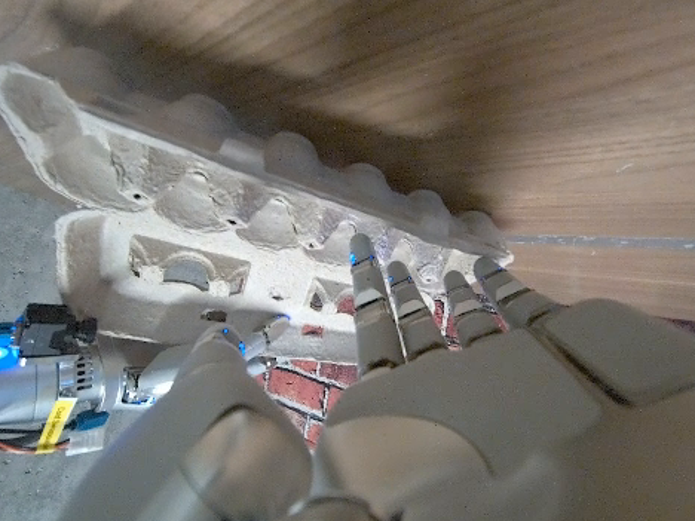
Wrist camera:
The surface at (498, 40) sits 12.0 cm from the camera.
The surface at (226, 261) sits 28.8 cm from the camera.
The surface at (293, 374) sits 80.0 cm from the camera.
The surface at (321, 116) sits 19.9 cm from the camera.
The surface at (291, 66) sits 16.7 cm from the camera.
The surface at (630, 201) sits 18.3 cm from the camera.
